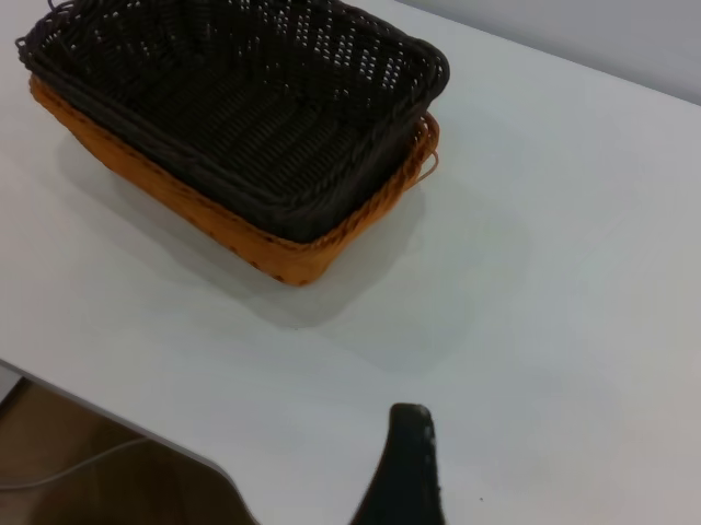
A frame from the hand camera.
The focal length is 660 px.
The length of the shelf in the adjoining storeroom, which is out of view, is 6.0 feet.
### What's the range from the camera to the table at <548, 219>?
Approx. 599 mm.

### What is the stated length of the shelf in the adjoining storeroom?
6.0 feet

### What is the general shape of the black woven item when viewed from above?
Rectangular with rounded corners

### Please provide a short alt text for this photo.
A black woven basket is nested in an orange-brown one on a white table.

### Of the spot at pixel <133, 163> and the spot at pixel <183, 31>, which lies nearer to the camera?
The spot at pixel <133, 163>.

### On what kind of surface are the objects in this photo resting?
A smooth white tabletop

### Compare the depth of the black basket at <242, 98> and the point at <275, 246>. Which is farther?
The black basket.

